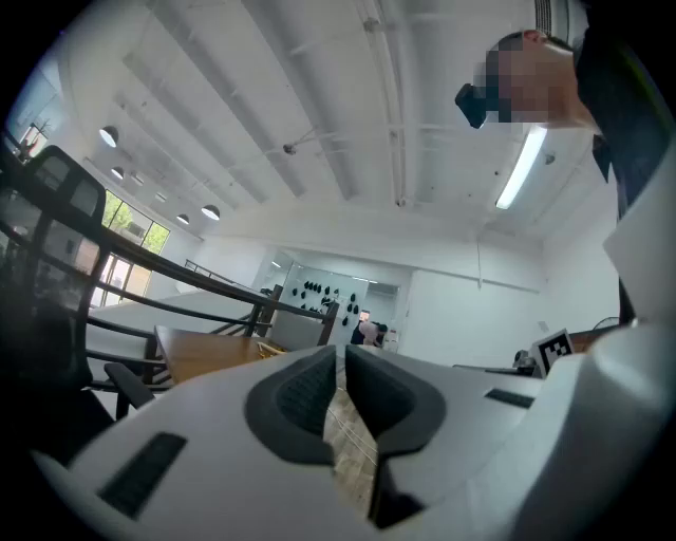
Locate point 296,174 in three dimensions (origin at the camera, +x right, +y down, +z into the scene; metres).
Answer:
(-0.980, -2.185, 3.369)

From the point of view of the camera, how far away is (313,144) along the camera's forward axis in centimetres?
246.0

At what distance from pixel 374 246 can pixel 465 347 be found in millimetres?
2151

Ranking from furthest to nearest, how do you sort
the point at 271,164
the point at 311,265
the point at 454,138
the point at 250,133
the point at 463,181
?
the point at 311,265
the point at 271,164
the point at 250,133
the point at 463,181
the point at 454,138

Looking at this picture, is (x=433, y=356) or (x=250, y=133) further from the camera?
(x=250, y=133)

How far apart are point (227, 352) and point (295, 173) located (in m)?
3.807

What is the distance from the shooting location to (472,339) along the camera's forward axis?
177.2 centimetres

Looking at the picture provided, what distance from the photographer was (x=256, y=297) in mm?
1149

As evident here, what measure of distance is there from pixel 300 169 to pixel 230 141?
1.811 metres

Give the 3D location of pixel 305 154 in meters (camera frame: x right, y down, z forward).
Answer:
(-0.639, -2.245, 2.741)

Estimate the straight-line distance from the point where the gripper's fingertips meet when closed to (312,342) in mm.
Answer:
1046

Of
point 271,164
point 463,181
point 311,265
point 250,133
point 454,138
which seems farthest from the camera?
point 311,265

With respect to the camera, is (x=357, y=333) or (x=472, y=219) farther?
(x=357, y=333)

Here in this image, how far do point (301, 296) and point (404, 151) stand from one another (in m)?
4.683

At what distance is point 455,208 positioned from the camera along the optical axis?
8.130 feet

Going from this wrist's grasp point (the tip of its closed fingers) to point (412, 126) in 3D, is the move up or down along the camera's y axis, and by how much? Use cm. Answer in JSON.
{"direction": "up", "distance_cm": 180.4}

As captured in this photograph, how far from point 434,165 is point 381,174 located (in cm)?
96.2

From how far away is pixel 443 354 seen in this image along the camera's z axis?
184.9 centimetres

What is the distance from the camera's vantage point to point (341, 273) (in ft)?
16.076

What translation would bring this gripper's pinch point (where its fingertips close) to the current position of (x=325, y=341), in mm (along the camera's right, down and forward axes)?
(-212, 1191, 2410)

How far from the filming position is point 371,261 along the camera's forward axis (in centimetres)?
282.1

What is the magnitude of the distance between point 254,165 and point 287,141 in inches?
52.56

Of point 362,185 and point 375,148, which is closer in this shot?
point 375,148

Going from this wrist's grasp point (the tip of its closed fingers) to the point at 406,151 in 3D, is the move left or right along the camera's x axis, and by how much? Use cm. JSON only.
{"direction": "right", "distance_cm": 94.1}

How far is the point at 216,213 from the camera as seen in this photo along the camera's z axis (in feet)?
10.660

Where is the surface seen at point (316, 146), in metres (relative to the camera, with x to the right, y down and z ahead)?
(-0.395, -2.221, 2.482)

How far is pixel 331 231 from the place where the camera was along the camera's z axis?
10.565 feet
